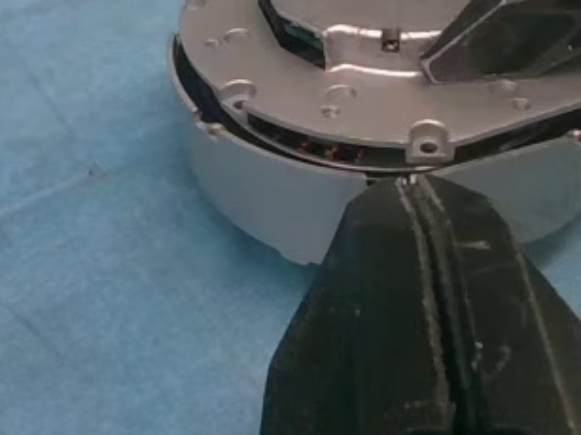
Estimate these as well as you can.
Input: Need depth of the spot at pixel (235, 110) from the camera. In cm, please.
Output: About 12.9 cm.
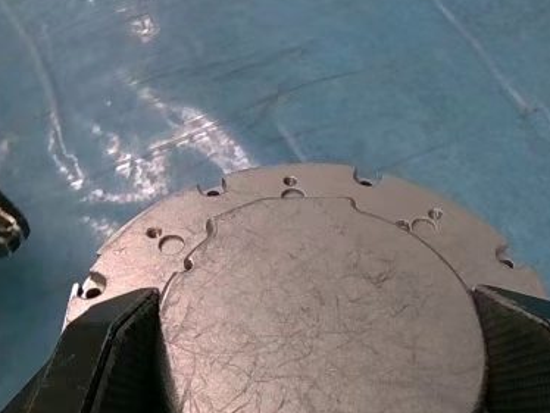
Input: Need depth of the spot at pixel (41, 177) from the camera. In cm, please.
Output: About 19.2 cm.
